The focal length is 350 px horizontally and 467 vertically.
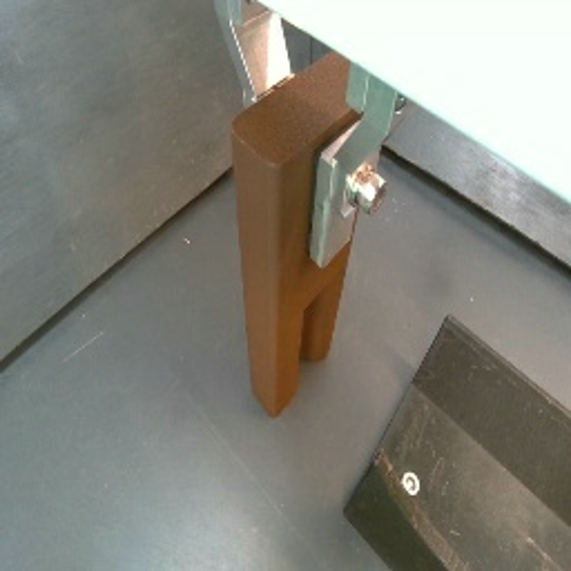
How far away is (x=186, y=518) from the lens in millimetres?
197

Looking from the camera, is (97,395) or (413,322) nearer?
(97,395)

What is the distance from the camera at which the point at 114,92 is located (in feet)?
0.868

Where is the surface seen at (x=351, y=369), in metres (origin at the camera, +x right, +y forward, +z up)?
(0.050, 0.240, -0.042)

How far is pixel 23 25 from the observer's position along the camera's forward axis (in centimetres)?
23.2

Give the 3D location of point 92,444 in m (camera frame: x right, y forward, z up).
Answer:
(-0.115, 0.215, -0.073)

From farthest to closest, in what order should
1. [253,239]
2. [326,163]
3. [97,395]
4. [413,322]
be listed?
1. [413,322]
2. [97,395]
3. [253,239]
4. [326,163]

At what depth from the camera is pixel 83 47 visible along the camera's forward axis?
252mm

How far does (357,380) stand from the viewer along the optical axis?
0.777ft

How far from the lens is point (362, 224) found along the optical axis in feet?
0.992

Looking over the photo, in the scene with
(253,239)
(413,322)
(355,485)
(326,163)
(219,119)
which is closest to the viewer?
(326,163)

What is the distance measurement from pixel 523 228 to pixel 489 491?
0.171m

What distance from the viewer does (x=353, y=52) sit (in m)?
0.080

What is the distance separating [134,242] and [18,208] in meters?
0.076

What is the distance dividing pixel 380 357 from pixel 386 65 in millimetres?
190

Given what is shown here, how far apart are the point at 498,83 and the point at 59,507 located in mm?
247

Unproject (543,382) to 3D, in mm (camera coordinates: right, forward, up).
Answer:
(181, 237, -49)

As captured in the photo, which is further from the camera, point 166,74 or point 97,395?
point 166,74

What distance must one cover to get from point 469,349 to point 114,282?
252 mm

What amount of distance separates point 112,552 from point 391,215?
0.274 metres

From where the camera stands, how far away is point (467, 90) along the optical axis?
2.61 inches

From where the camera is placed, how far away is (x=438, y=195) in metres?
0.320
